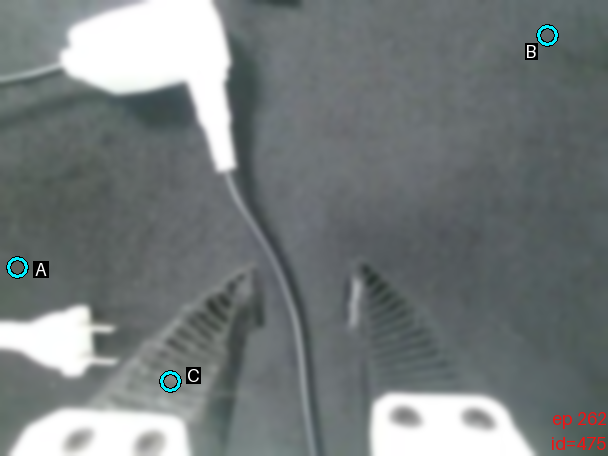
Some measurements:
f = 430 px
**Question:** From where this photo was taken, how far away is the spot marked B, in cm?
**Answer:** 16.7 cm

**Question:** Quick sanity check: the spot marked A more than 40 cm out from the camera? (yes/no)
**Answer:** no

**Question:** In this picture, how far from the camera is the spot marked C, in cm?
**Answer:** 8.6 cm

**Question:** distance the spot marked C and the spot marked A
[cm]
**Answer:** 11.9 cm

